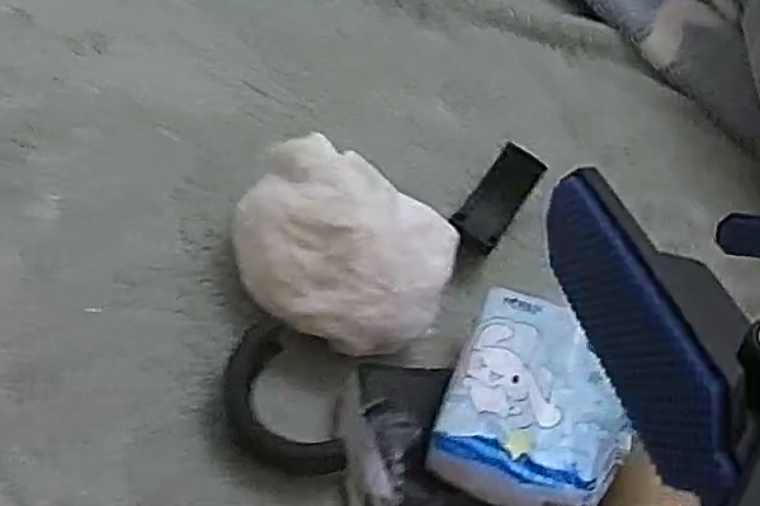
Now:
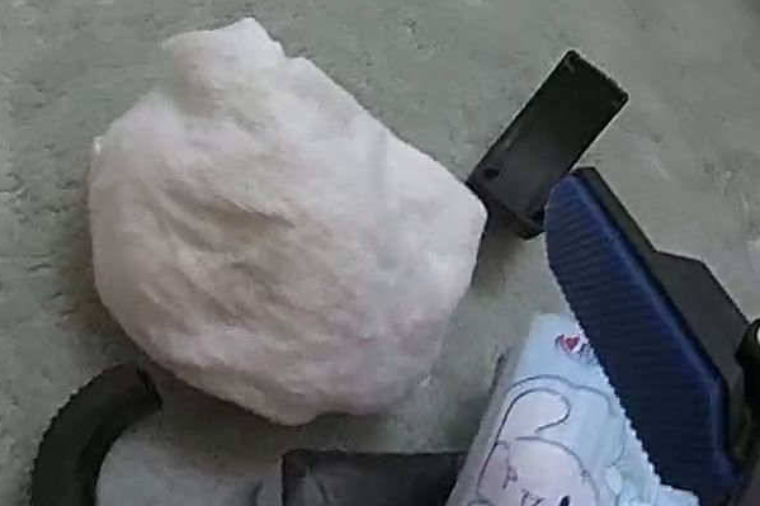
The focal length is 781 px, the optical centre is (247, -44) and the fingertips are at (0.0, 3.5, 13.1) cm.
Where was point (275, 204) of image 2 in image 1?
[346, 221]
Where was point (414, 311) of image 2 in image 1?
[421, 282]
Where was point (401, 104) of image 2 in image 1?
[405, 182]
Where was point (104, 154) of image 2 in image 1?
[246, 208]
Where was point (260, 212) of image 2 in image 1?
[339, 226]
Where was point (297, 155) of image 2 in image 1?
[355, 197]
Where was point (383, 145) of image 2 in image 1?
[398, 197]
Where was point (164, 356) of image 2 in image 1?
[287, 312]
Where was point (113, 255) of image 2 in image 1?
[255, 259]
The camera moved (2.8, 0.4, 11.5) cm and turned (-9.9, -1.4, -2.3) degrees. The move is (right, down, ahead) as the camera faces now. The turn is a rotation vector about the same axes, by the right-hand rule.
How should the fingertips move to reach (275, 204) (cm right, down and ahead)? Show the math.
In image 1: (346, 221)
Lens distortion: too large to triangulate
Depth ≈ 11.5 cm
Right of the camera = (x - centre x) * depth / focal length = (275 - 247) * 11.5 / 781 = 0.4 cm
Down from the camera = (y - centre y) * depth / focal length = (204 - (-44)) * 11.5 / 781 = 3.7 cm
Offset = (right, down, depth) - fingertips = (0.4, 3.7, 11.5) - (0.0, 3.5, 13.1) = (0.4, 0.2, -1.6) cm
Between the fingers? yes
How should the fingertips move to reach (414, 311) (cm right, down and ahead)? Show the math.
In image 1: (421, 282)
Lens distortion: too large to triangulate
Depth ≈ 12.1 cm
Right of the camera ≈ 2.8 cm
Down from the camera ≈ 6.0 cm
Offset = (right, down, depth) - fingertips = (2.8, 6.0, 12.1) - (0.0, 3.5, 13.1) = (2.8, 2.5, -1.0) cm
Between the fingers? no
